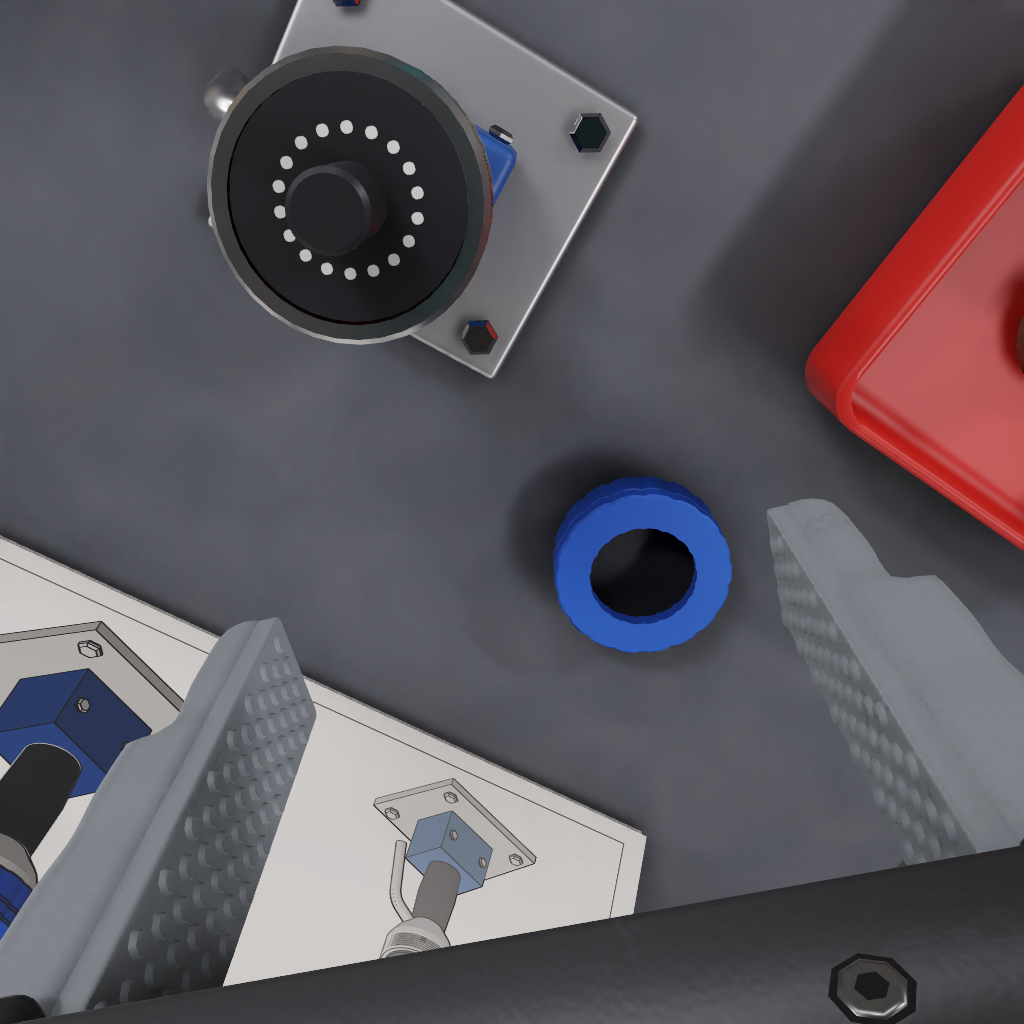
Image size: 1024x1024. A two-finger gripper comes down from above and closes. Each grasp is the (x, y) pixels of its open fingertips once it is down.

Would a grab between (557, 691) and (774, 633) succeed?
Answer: No

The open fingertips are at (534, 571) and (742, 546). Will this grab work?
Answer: Yes

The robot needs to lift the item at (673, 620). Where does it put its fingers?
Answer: [[525, 585], [754, 530]]

